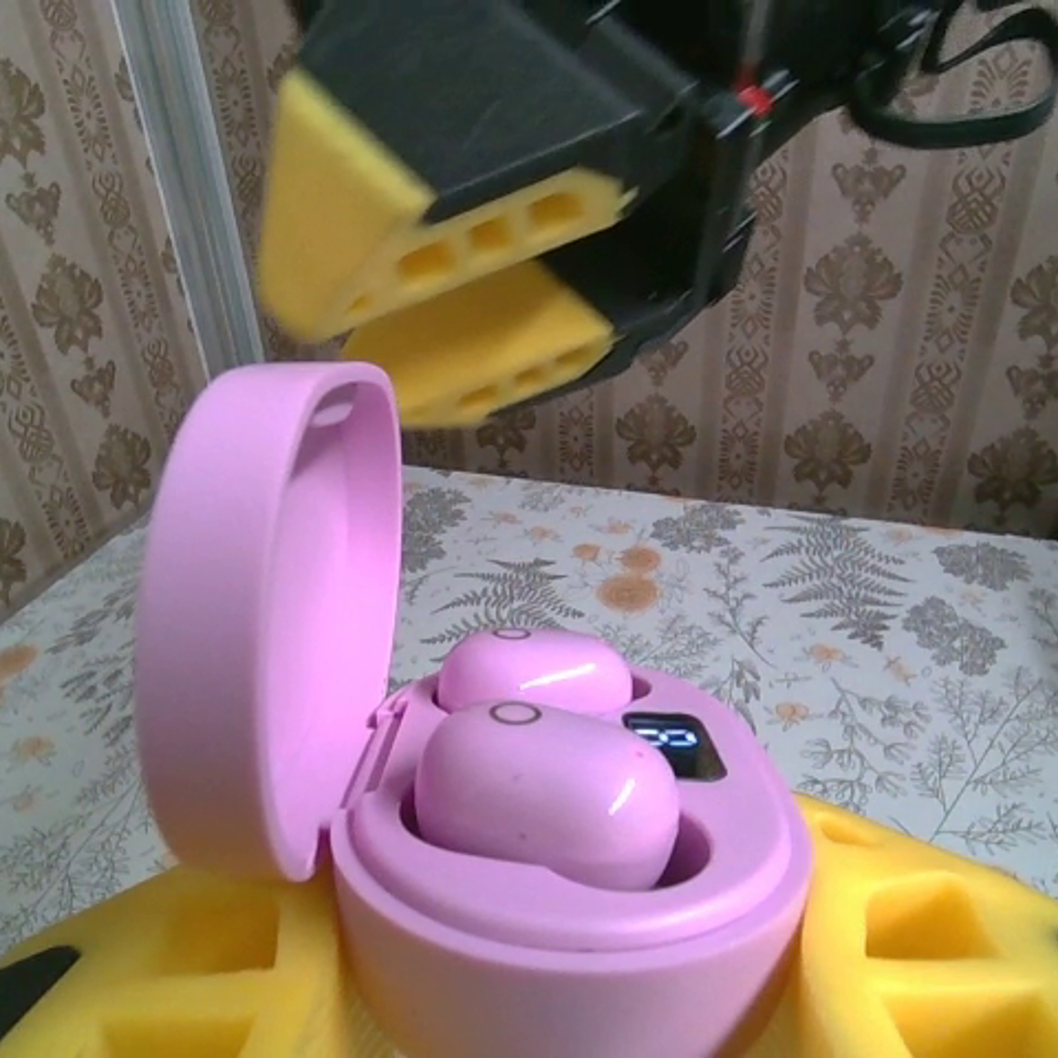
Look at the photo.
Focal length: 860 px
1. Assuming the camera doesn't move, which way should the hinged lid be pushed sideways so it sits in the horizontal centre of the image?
Right
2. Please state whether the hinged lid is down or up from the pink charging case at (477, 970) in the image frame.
Up
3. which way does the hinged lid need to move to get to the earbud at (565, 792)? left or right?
Right
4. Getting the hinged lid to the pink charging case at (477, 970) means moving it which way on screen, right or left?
Right
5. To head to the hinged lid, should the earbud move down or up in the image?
Up
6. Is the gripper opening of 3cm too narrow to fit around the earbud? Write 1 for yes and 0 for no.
0
